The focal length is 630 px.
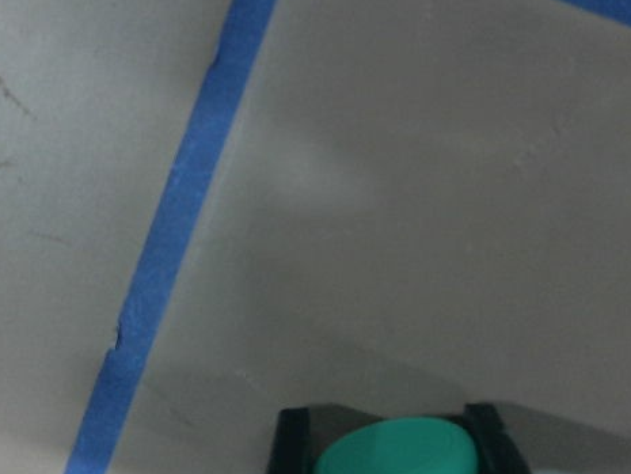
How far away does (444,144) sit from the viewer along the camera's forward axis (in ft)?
0.497

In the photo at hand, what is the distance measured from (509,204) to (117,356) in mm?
105

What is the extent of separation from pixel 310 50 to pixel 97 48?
53mm

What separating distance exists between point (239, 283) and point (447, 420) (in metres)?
0.062

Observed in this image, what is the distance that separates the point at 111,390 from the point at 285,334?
47 mm

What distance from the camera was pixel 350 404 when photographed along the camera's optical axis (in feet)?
0.523

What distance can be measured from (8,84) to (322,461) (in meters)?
0.118

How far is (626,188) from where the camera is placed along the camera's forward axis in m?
0.150

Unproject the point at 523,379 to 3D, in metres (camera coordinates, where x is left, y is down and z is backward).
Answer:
(-0.052, 0.035, -0.156)

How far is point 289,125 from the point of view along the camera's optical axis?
15.4cm

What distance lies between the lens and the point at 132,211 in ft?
0.520

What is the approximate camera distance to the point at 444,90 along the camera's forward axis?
0.150 meters

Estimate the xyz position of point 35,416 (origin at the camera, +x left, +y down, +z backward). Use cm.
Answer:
(7.2, 4.6, -16.5)

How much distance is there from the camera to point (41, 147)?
0.521 ft

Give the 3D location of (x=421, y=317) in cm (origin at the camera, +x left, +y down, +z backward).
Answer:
(-2.6, 2.0, -15.6)

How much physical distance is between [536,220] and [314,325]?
6.1 cm

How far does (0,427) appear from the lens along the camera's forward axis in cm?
16.6

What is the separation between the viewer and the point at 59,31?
0.511ft
